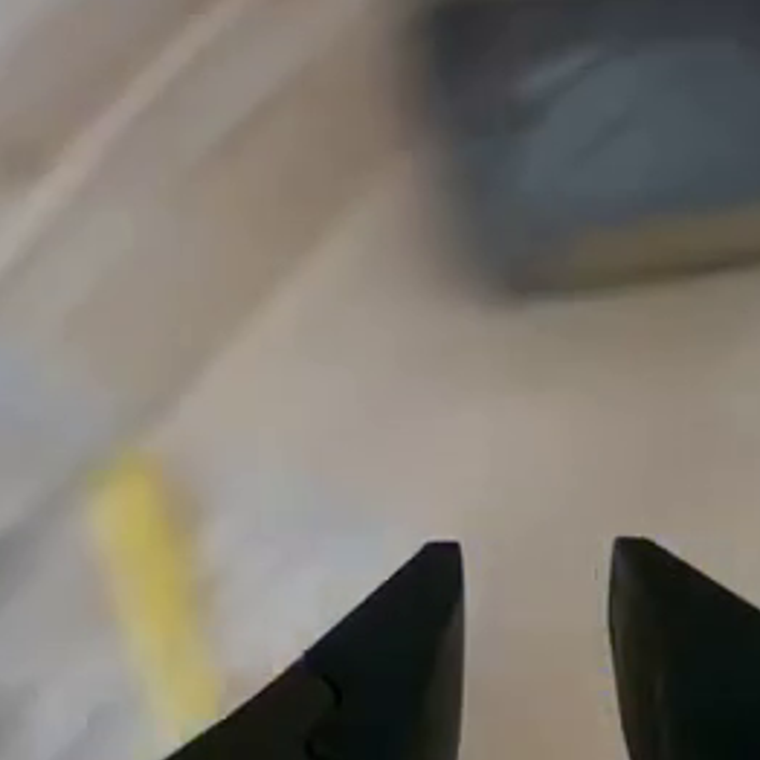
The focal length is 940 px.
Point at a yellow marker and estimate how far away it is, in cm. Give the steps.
Position in the image: (152, 604)
Edge pixels: (113, 606), (195, 586)
Size in the image = √((195 − 113)² + (606 − 586)²) = 84 px
True size ≈ 2.8 cm
Distance from the camera = focal length × true size / size in the image = 940 × 2.8 / 84 = 31.3 cm
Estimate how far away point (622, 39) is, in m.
0.38
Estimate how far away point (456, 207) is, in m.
0.36
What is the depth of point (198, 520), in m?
0.32
